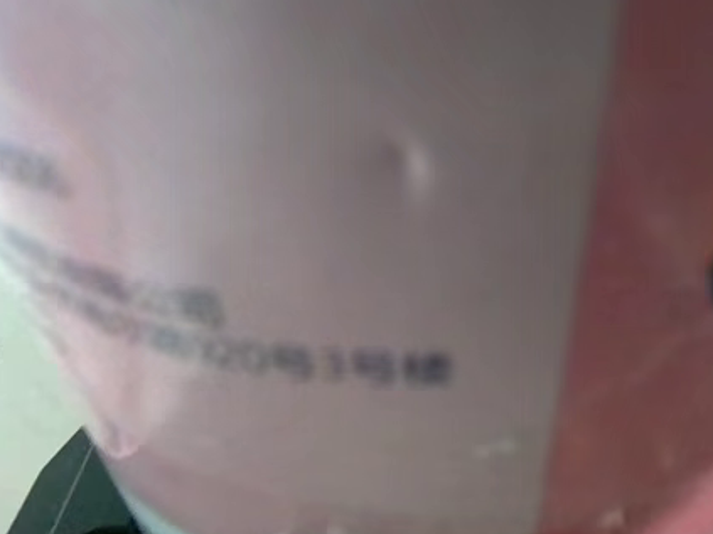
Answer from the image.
Depth estimate for the spot at (545, 71), please. Use mm. Number only.
34
Tell me how far into the scene the spot at (37, 133) sits, measured from the camera. Use mm. Number only.
43
Where along the depth axis is the spot at (54, 157), counting from the camera? Use mm. Number only.
43
What depth does the camera see the spot at (462, 32) at? Use mm. Number only.
33
Distance from camera to the spot at (420, 277): does it exceed 60 mm? Reply YES or NO.
NO
How far back from the lens is the spot at (516, 221)? Use mm. Number only.
38
Depth to the spot at (636, 27), please. Use mm. Number only.
34
In the actual world, the spot at (516, 221) is how far from the spot at (636, 27)? Use mm. Number only.
12
